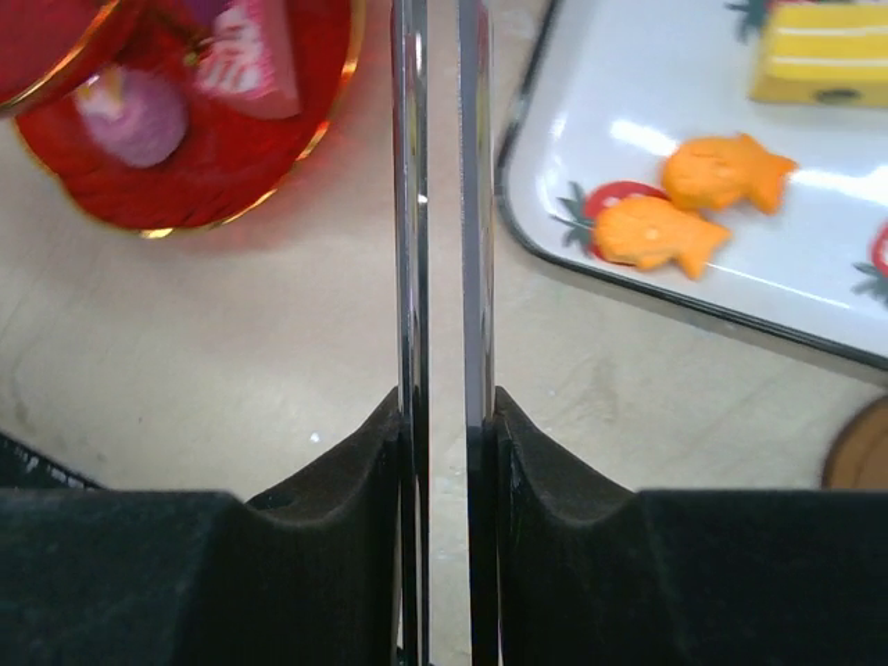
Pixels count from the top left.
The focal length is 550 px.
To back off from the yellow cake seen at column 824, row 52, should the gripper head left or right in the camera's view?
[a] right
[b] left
b
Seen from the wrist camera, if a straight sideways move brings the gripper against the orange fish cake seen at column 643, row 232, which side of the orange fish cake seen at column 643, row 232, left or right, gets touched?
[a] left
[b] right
a
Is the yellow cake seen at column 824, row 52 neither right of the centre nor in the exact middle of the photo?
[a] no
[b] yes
a
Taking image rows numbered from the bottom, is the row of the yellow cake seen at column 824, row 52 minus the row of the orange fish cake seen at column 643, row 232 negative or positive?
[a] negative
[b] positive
b
